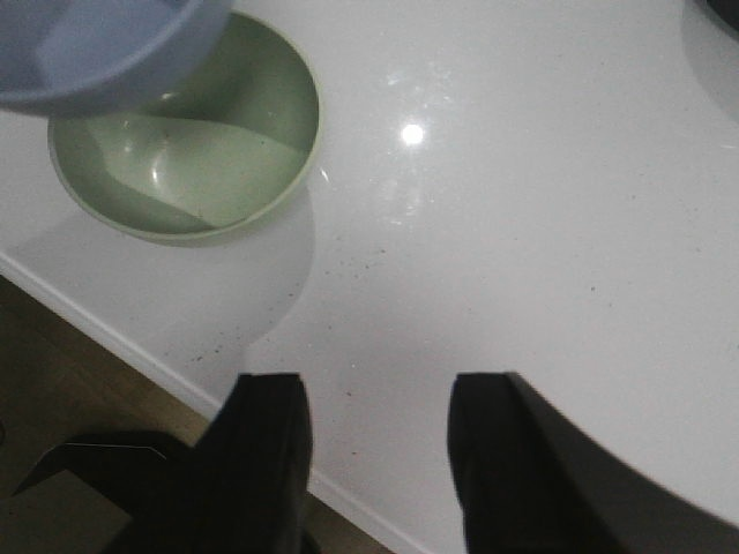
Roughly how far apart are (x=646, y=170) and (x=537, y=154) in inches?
2.57

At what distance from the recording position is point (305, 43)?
37.3 centimetres

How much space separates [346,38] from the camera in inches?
14.77

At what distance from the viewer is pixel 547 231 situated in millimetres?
331

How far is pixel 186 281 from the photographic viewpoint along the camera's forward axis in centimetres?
31.5

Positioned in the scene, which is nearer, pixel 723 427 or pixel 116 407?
pixel 723 427

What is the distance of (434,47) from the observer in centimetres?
37.4

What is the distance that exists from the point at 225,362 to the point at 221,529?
236mm

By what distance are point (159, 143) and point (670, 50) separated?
33.0 centimetres

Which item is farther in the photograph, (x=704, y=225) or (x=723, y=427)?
(x=704, y=225)

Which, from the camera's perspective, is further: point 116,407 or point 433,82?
point 116,407

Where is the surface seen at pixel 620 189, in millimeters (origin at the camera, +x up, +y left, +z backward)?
(44, -152, -341)

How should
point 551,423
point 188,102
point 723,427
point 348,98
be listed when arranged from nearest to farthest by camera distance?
point 551,423, point 723,427, point 188,102, point 348,98

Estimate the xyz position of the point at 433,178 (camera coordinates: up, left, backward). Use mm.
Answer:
(51, -41, -341)

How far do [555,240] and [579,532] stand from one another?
0.274 metres

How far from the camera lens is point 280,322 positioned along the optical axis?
309 millimetres

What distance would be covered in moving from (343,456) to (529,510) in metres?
0.223

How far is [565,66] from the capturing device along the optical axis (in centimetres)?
37.1

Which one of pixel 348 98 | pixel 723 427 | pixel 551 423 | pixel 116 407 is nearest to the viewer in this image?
pixel 551 423

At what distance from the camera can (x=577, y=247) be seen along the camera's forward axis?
32.8 centimetres

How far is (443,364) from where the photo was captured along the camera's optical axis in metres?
0.303

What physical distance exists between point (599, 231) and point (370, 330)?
0.479ft

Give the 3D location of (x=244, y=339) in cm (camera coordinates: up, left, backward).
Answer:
(-4.1, 6.5, -30.6)
